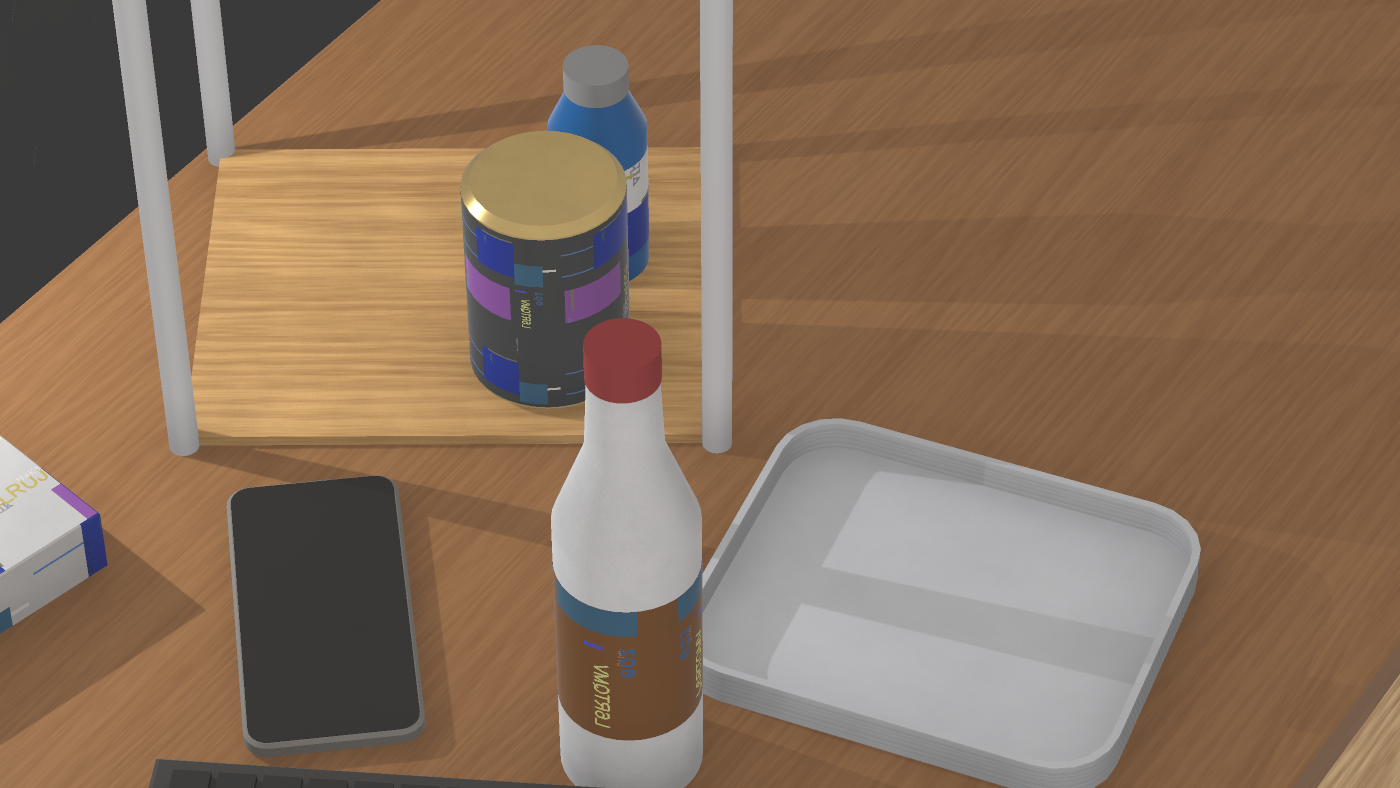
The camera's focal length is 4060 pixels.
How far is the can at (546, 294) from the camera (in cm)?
184.7
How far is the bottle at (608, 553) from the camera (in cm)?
160.8
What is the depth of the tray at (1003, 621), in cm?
178.5
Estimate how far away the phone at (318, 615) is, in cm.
174.3
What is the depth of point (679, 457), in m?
1.84
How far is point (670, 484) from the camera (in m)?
1.59
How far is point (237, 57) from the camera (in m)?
2.41
